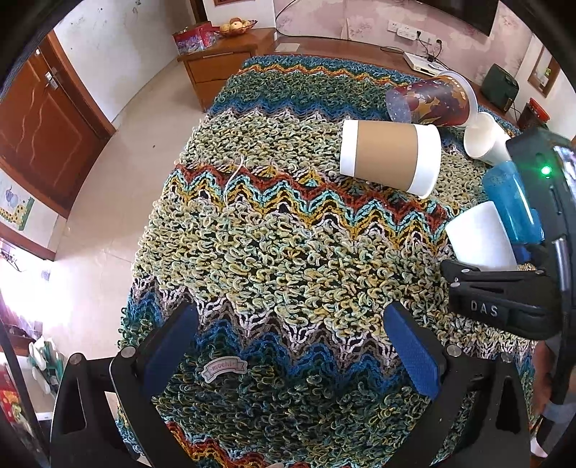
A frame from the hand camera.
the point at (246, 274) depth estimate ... 18cm
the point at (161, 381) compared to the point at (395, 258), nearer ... the point at (161, 381)
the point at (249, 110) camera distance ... 26cm
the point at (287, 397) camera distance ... 14cm
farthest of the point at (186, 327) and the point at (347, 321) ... the point at (347, 321)
